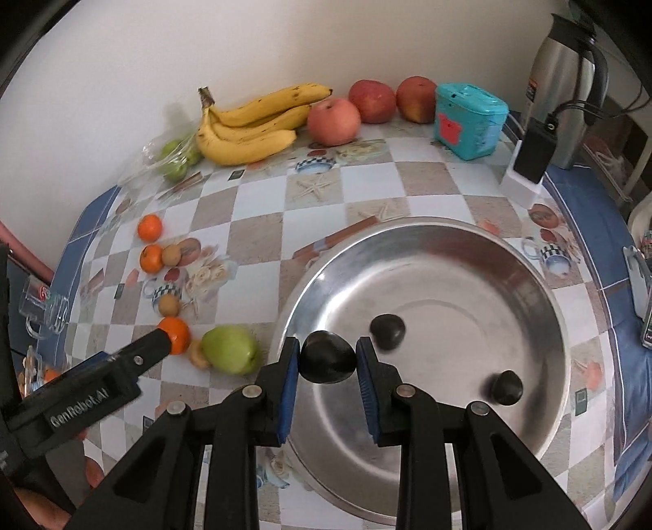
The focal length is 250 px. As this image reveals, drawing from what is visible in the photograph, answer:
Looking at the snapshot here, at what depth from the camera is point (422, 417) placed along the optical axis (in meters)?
0.063

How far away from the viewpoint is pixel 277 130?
12.22 inches

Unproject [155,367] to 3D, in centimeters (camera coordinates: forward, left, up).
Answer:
(21.1, 18.1, -9.3)

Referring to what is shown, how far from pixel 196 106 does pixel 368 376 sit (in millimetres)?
518

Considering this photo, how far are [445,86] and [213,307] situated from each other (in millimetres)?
371

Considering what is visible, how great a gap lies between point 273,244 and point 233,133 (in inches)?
8.94

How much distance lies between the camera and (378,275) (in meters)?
0.208

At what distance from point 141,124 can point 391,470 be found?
0.675 metres

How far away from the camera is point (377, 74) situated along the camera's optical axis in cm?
31.0

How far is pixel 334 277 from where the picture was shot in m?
0.196

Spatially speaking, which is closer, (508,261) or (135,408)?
(508,261)

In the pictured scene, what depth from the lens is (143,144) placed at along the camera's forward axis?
0.386 m

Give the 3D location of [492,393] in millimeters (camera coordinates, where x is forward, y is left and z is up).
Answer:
(143, -126, -85)

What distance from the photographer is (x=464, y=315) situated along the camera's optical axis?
183 mm

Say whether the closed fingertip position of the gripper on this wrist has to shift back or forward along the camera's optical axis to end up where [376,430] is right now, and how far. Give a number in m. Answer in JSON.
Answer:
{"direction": "back", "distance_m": 0.062}

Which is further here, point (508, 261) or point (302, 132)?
point (302, 132)

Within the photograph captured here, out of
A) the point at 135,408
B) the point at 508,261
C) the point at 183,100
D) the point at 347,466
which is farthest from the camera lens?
the point at 183,100

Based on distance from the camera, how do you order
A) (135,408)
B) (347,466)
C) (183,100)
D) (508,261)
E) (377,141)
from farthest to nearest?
(183,100), (377,141), (135,408), (508,261), (347,466)

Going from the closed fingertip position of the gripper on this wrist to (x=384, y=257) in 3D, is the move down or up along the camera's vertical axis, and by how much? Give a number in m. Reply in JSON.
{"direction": "up", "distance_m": 0.055}

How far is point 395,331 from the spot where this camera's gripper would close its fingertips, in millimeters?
65

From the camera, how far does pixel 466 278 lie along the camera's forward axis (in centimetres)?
19.3

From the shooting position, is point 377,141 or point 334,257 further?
point 377,141

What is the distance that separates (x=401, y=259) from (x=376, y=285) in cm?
3.2

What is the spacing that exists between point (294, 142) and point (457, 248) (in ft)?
0.916

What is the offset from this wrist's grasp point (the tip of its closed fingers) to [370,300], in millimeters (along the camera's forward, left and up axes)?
(74, -37, 20)

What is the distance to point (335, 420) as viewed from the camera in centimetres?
16.6

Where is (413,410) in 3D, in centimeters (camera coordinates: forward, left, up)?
(6.7, -2.8, -4.0)
